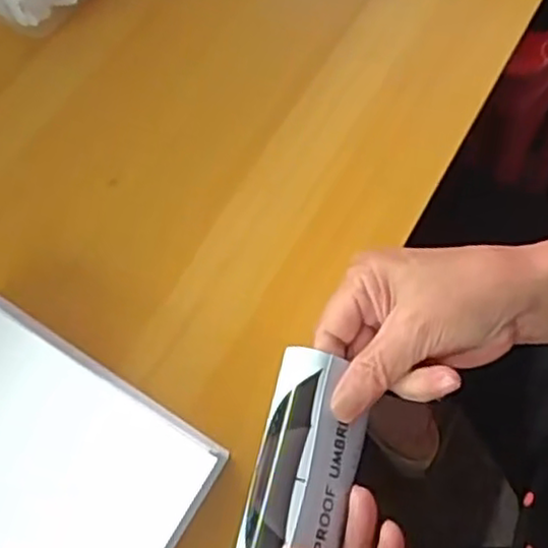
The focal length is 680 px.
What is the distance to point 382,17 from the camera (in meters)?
0.52

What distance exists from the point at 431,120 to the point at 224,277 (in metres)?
0.19

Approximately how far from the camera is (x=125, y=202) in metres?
0.47

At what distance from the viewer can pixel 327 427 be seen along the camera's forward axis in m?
0.34

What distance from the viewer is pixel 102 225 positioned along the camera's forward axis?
0.47m

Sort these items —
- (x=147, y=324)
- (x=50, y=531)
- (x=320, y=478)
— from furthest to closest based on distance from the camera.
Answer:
(x=147, y=324) > (x=50, y=531) > (x=320, y=478)

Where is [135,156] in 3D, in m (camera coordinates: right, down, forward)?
(-0.098, -0.086, 0.477)

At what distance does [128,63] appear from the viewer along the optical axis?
50.5 cm

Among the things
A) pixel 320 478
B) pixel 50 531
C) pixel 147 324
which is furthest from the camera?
pixel 147 324

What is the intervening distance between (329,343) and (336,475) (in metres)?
0.06

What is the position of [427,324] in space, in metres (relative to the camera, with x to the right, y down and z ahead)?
(0.073, 0.022, 0.327)

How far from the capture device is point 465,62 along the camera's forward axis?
50.6 centimetres

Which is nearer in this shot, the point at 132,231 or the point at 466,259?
the point at 466,259

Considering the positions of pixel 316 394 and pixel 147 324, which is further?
pixel 147 324

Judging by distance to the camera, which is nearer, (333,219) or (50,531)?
(50,531)

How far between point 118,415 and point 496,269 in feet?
0.69

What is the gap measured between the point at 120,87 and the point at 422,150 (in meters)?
0.23

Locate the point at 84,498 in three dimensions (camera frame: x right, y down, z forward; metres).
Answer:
(-0.097, 0.113, 0.372)

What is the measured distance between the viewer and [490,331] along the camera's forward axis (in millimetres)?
332

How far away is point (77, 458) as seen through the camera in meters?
0.38

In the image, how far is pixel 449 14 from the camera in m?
0.52

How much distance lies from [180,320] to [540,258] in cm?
22.1

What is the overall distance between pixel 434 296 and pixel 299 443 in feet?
0.31
